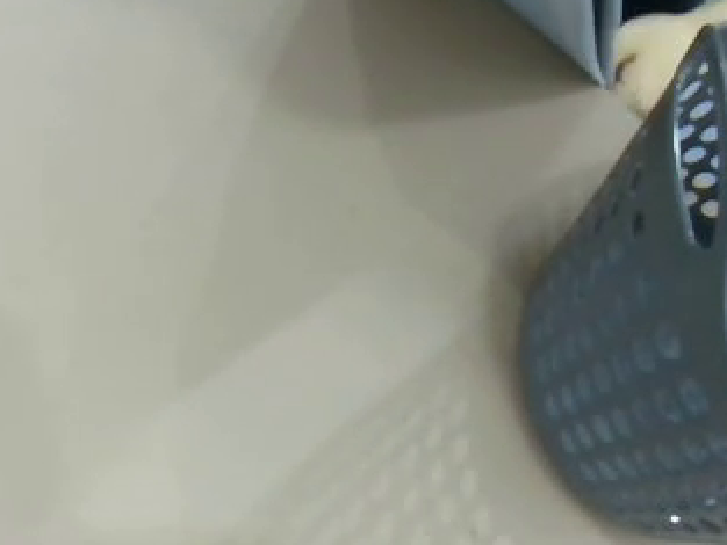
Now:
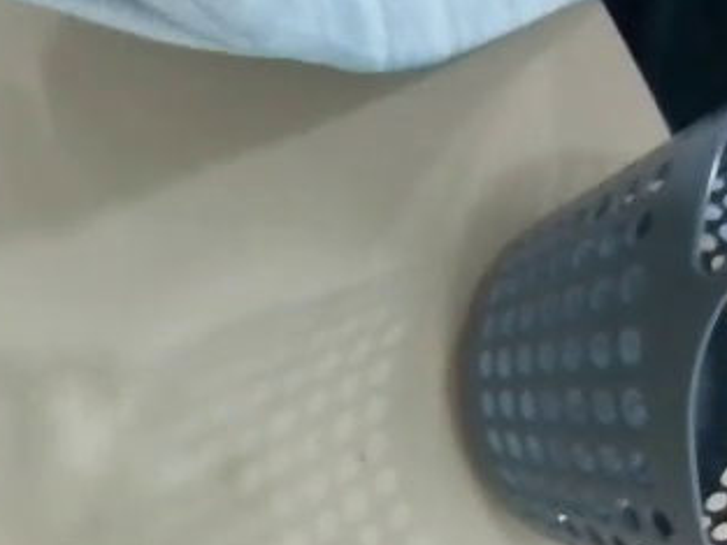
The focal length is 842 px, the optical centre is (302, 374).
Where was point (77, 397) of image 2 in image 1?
out of view
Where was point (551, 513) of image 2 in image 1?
[663, 519]
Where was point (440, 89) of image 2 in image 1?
[417, 167]
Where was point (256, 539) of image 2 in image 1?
out of view
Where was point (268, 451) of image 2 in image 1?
out of view
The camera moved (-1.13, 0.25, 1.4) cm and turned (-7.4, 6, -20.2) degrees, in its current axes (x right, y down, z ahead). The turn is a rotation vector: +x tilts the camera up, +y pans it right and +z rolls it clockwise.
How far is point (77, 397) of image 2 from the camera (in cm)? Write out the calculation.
In image 1: out of view, so can't triangulate
Depth ≈ 39.5 cm
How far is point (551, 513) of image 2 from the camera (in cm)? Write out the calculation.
In image 1: (663, 519)
Lens distortion: too large to triangulate
Depth ≈ 40.2 cm
